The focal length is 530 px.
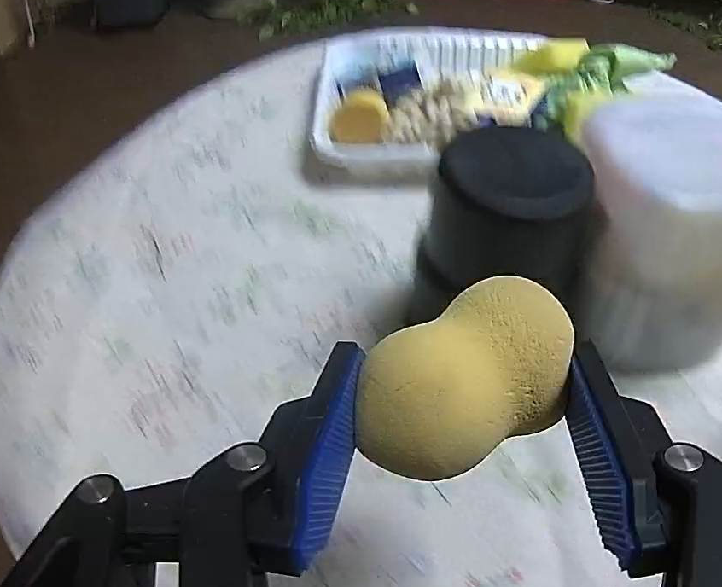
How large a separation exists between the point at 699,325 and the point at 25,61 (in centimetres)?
228.3

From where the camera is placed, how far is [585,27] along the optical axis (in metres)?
1.606

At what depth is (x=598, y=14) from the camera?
1703 mm

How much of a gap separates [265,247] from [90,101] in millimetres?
1428

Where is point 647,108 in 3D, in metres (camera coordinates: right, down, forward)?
(0.138, -0.089, 0.218)

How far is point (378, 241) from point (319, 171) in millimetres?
82

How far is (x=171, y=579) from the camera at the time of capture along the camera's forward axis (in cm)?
20.4

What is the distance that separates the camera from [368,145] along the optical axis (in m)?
0.375

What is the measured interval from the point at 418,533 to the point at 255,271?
179 millimetres

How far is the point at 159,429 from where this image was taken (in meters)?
0.253

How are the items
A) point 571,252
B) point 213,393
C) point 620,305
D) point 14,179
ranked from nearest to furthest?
point 571,252 → point 620,305 → point 213,393 → point 14,179

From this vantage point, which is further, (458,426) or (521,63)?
(521,63)

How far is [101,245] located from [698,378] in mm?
388

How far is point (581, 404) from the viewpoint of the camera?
100 millimetres

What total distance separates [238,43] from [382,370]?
1.711m

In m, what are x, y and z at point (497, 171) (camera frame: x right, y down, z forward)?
(0.053, -0.048, 0.198)

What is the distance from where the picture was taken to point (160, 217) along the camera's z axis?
351 mm

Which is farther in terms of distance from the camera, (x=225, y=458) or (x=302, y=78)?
(x=302, y=78)

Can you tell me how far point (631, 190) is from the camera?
0.190 meters

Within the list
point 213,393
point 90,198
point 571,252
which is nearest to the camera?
point 571,252

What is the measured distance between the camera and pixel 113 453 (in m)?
0.243

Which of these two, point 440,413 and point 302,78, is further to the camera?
point 302,78

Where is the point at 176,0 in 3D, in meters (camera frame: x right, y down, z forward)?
(-0.827, -1.165, 1.859)
